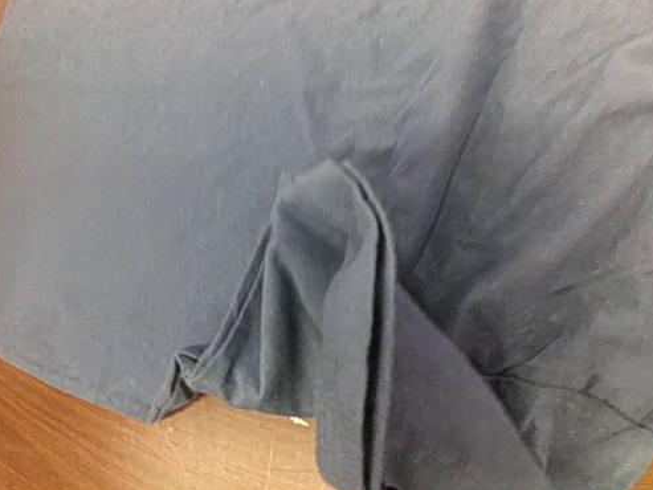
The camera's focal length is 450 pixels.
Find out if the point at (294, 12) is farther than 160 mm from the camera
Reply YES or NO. YES.
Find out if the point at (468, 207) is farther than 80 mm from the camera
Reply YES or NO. YES.
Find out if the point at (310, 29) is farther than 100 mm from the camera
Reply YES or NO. YES.
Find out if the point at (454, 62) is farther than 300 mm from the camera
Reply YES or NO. NO.
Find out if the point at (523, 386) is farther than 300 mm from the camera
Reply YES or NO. NO.
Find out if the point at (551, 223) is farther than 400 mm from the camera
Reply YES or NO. NO.
